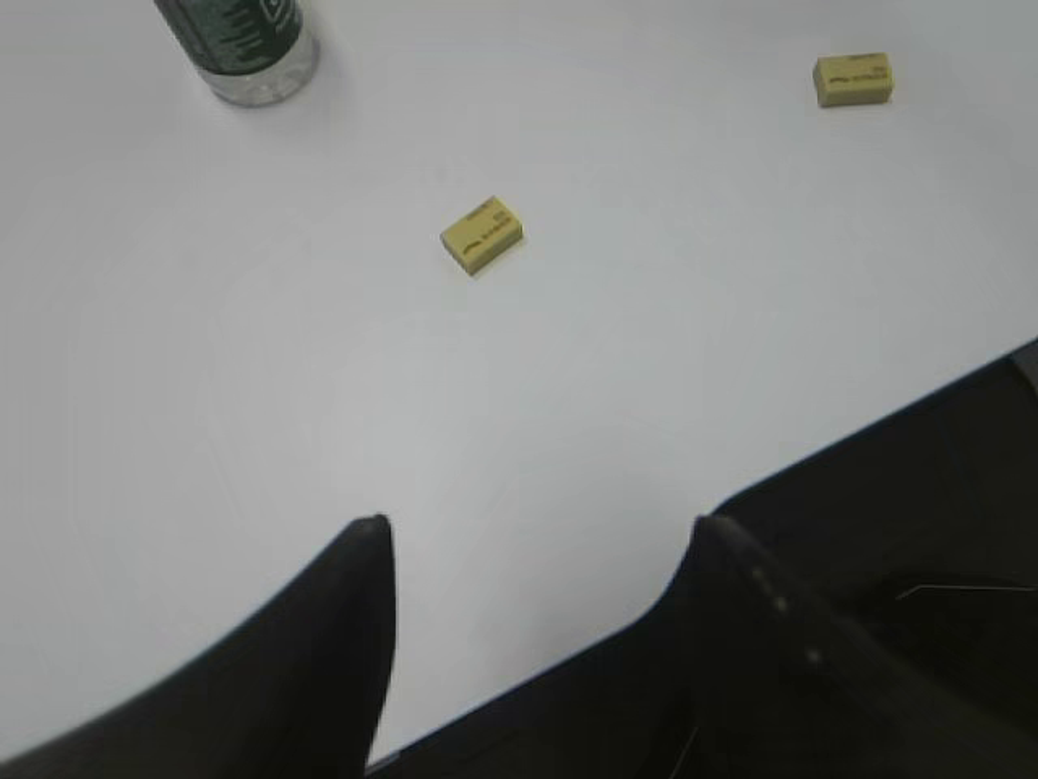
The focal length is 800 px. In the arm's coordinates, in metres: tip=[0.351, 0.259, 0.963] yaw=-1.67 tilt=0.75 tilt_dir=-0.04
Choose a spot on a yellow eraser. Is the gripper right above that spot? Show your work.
Yellow eraser: pixel (492, 228)
Going straight down, the gripper lands at: (554, 649)
Error right in the picture ≈ -0.028 m
Error up in the picture ≈ 0.177 m
Picture right, in the arm's axes = (cos(yaw), sin(yaw)) = (cos(-1.67), sin(-1.67)) = (-0.099, -0.995)
Picture up, in the arm's axes = (-sin(yaw), cos(yaw)) = (0.995, -0.099)
Move = error right × picture right + error up × picture up = -0.028 × (-0.099, -0.995) + 0.177 × (0.995, -0.099) = (0.179, 0.010) m
Target = tip + move = (0.351, 0.259) + (0.179, 0.010) = (0.530, 0.269) m
Length of the move = √(0.179² + 0.010²) = 0.179 m
Lined up (within 0.02 m)? 0.179 ≥ 0.02, so no
